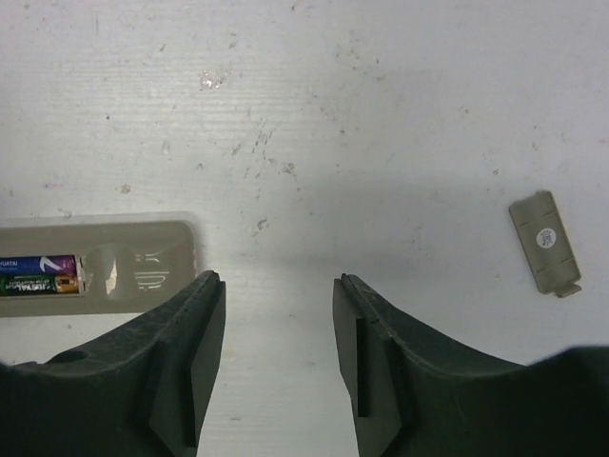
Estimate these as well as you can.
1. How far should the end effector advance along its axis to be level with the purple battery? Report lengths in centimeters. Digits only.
4.1
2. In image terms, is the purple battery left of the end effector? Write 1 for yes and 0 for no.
1
